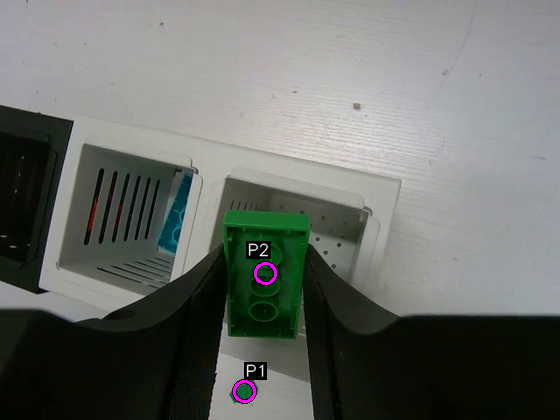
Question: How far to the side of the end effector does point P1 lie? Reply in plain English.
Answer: Laterally, point P1 lies away from the gripper tips by 0.026 metres to the left.

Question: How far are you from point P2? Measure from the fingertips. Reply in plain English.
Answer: The separation between the fingertips and point P2 measures 0.017 metres.

